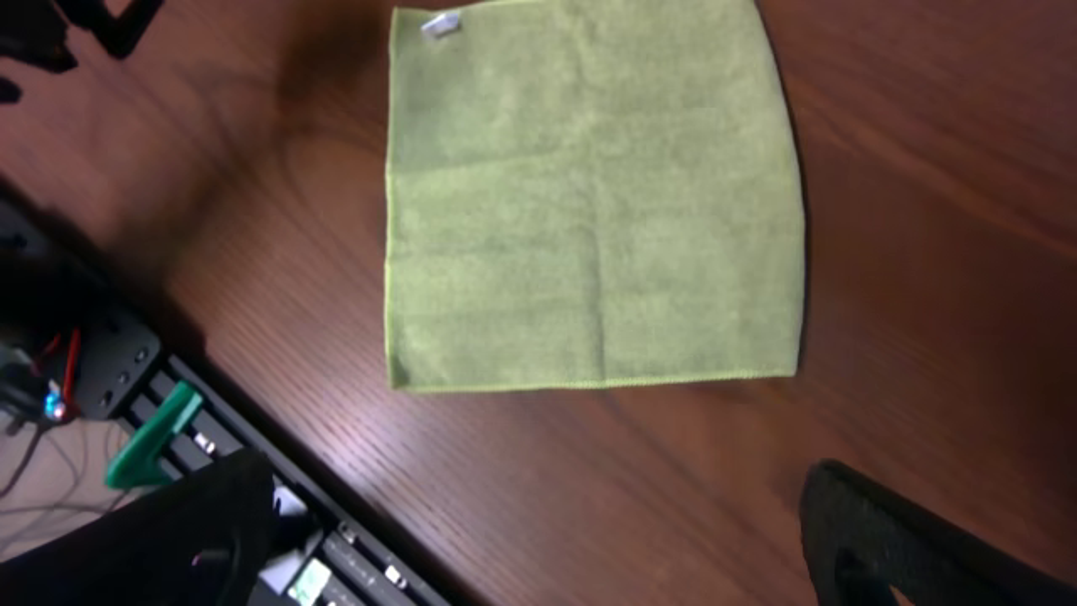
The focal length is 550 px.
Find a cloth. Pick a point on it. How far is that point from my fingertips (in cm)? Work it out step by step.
Where the fingertips would meet: pixel (532, 501), depth ≈ 9.5 cm
Cloth: pixel (596, 246), depth ≈ 37.6 cm
Ahead = object depth - fingertip depth = 37.6 - 9.5 = 28.1 cm
Right of the fingertips ≈ 4.4 cm
Down from the fingertips ≈ -7.2 cm
Total distance = √(ahead² + right² + down²) = √(28.1² + 4.4² + (-7.2)²) = 29.3 cm
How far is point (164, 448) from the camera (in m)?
0.363
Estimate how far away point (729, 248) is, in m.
0.364
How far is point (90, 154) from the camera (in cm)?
44.8
